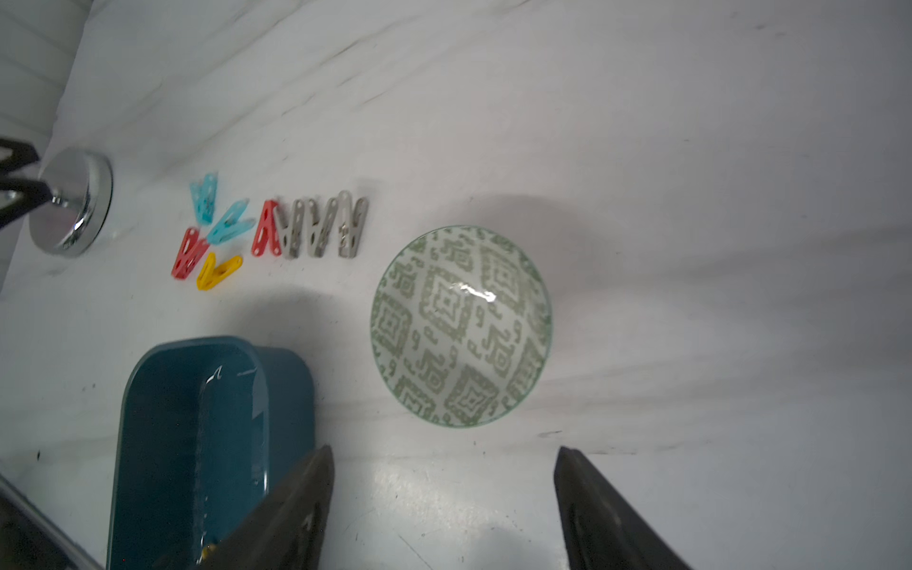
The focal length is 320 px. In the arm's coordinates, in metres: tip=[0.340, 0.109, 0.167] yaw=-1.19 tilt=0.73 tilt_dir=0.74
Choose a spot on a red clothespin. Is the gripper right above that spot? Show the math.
Red clothespin: at (194, 246)
Spot straight below the gripper: (496, 414)
Error right in the image: about -0.345 m
Error up in the image: about 0.142 m
Image right, in the arm's axes = (cos(yaw), sin(yaw)) = (cos(-1.19), sin(-1.19)) = (0.372, -0.928)
Image up, in the arm's axes = (-sin(yaw), cos(yaw)) = (0.928, 0.372)
Move = error right * image right + error up * image up = -0.345 * (0.372, -0.928) + 0.142 * (0.928, 0.372) = (0.003, 0.373) m
New position = tip + move = (0.340, 0.109) + (0.003, 0.373) = (0.343, 0.482) m
Distance to move = sqrt(0.003^2 + 0.373^2) = 0.373 m
Lined up (within 0.02 m)? 0.373 >= 0.02, so no
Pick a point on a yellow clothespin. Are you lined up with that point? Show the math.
Yellow clothespin: at (213, 274)
Spot straight below the gripper: (496, 414)
Error right in the image: about -0.315 m
Error up in the image: about 0.111 m
Image right, in the arm's axes = (cos(yaw), sin(yaw)) = (cos(-1.19), sin(-1.19)) = (0.372, -0.928)
Image up, in the arm's axes = (-sin(yaw), cos(yaw)) = (0.928, 0.372)
Move = error right * image right + error up * image up = -0.315 * (0.372, -0.928) + 0.111 * (0.928, 0.372) = (-0.014, 0.334) m
New position = tip + move = (0.340, 0.109) + (-0.014, 0.334) = (0.326, 0.443) m
Distance to move = sqrt((-0.014)^2 + 0.334^2) = 0.334 m
Lined up (within 0.02 m)? 0.334 >= 0.02, so no
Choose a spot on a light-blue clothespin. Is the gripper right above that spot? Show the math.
Light-blue clothespin: at (204, 188)
Spot straight below the gripper: (496, 414)
Error right in the image: about -0.351 m
Error up in the image: about 0.210 m
Image right, in the arm's axes = (cos(yaw), sin(yaw)) = (cos(-1.19), sin(-1.19)) = (0.372, -0.928)
Image up, in the arm's axes = (-sin(yaw), cos(yaw)) = (0.928, 0.372)
Move = error right * image right + error up * image up = -0.351 * (0.372, -0.928) + 0.210 * (0.928, 0.372) = (0.064, 0.404) m
New position = tip + move = (0.340, 0.109) + (0.064, 0.404) = (0.404, 0.513) m
Distance to move = sqrt(0.064^2 + 0.404^2) = 0.409 m
Lined up (within 0.02 m)? 0.409 >= 0.02, so no
